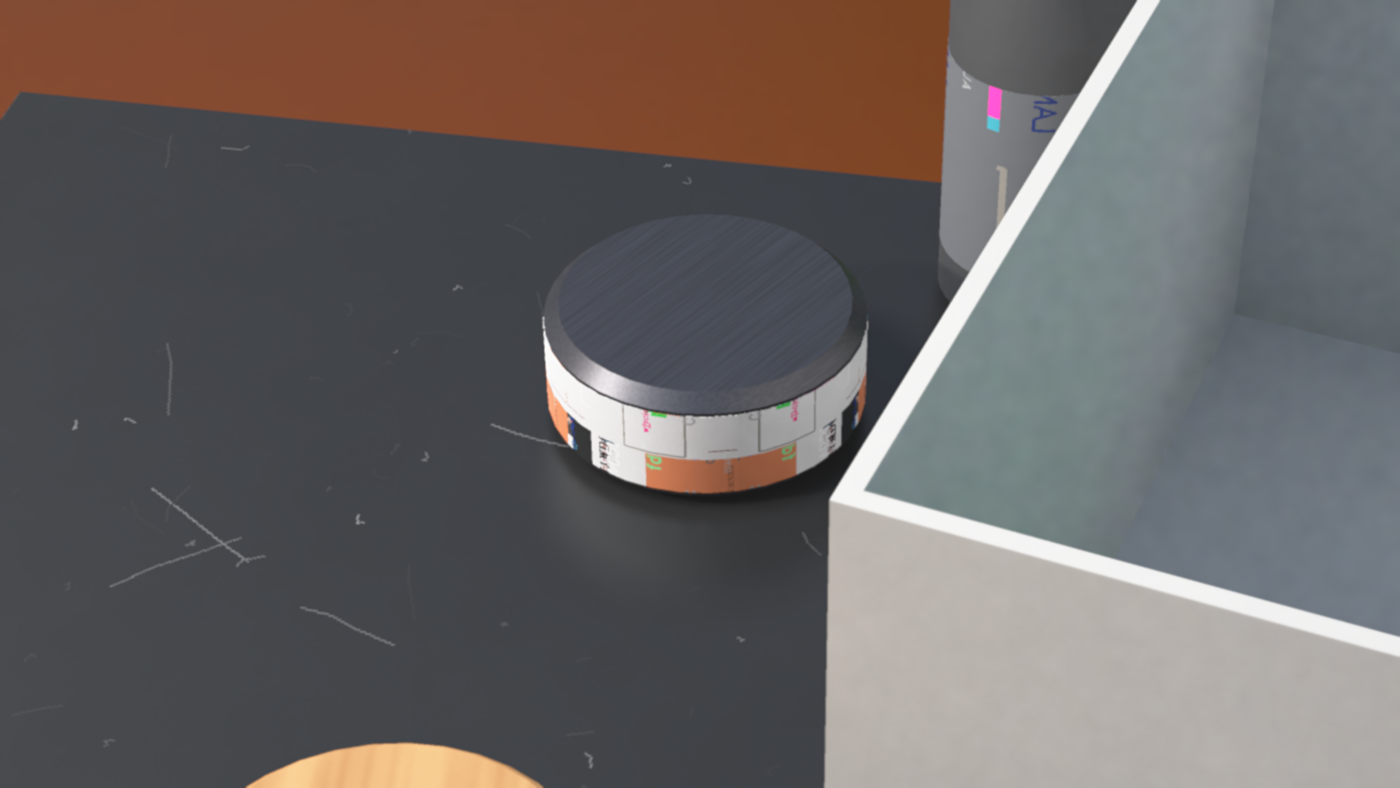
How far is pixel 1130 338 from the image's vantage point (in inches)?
26.01

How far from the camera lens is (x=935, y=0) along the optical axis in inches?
105.23

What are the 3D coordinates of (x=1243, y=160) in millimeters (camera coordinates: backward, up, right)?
(-742, 61, 142)

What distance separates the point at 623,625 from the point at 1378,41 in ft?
0.790

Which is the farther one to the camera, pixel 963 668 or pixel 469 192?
pixel 469 192

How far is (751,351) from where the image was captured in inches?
28.64

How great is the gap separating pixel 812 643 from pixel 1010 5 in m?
0.174

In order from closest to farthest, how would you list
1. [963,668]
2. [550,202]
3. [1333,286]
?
[963,668], [1333,286], [550,202]

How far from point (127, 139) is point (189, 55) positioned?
1.786 metres

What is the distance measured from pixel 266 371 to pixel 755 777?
0.664 ft

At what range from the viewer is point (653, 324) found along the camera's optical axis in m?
0.737

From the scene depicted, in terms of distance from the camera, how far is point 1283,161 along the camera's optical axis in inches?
29.67

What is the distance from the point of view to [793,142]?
8.172 feet

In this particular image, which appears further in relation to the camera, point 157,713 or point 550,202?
point 550,202

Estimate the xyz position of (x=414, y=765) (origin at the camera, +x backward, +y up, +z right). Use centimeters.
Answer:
(-52.9, -6.9, -5.3)

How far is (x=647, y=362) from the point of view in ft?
2.377

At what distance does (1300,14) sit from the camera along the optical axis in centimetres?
72.6
